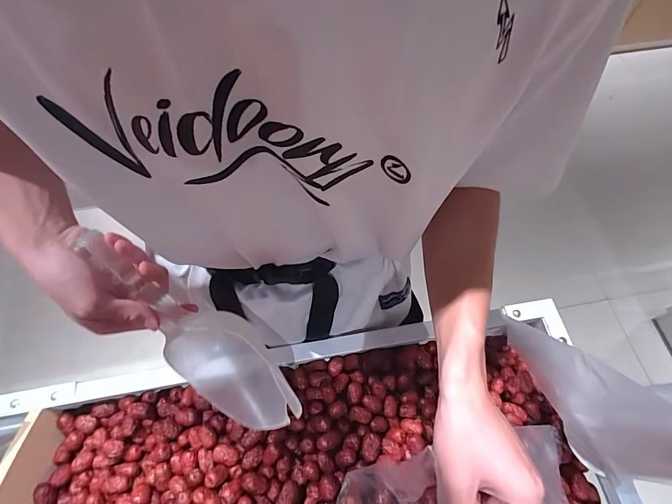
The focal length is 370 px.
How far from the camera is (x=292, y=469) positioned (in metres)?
0.48

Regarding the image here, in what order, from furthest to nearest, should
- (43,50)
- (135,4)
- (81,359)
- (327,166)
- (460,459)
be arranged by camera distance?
1. (81,359)
2. (460,459)
3. (327,166)
4. (43,50)
5. (135,4)

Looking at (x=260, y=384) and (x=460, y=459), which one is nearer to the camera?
(x=460, y=459)

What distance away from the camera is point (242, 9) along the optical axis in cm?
16.1

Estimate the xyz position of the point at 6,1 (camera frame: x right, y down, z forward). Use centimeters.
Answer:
(-14.2, -10.8, 15.8)

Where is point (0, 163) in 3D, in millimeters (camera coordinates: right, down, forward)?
(-294, -78, 321)

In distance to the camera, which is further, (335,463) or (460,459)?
(335,463)

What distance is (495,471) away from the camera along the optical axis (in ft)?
0.86

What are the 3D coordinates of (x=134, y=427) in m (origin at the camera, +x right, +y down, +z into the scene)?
(-0.277, 0.241, 0.504)

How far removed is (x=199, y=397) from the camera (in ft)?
1.65

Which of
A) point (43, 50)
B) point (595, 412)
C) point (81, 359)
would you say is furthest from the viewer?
point (81, 359)

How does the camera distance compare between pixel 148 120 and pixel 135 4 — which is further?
pixel 148 120

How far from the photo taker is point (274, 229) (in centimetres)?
31.0

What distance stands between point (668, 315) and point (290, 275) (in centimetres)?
183.2

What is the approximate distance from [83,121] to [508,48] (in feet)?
0.81

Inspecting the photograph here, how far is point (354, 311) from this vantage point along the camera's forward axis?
0.49m

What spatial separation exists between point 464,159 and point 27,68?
0.27 metres

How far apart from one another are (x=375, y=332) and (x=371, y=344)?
0.02 metres

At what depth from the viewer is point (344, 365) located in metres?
0.53

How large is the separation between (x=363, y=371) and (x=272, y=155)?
38.1 cm

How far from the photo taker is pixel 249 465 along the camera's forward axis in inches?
18.57

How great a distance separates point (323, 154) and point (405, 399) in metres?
0.42

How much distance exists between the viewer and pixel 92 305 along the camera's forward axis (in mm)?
310
